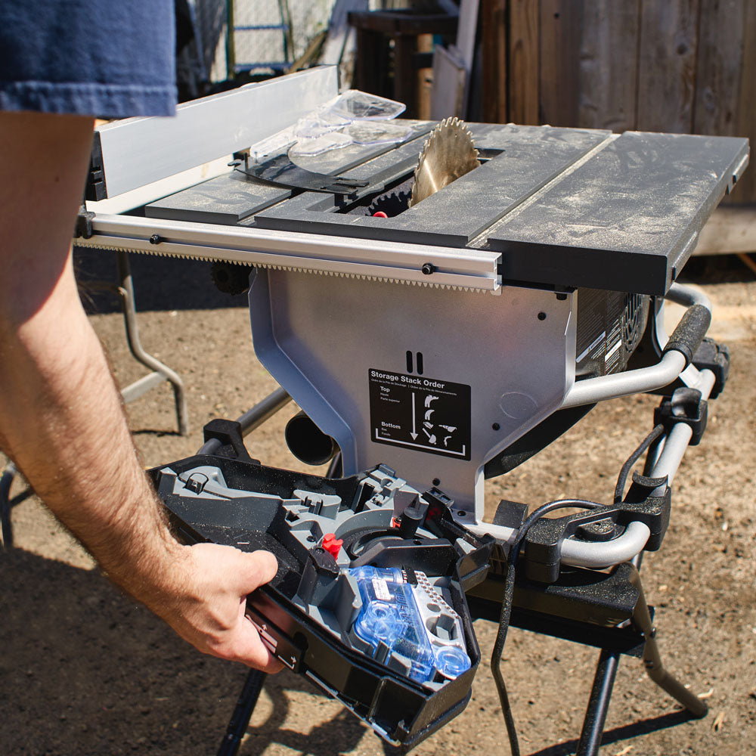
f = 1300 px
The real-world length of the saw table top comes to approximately 2.1 ft.
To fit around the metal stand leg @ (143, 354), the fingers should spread 0.1 ft.
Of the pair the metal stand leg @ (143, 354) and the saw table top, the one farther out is the metal stand leg.
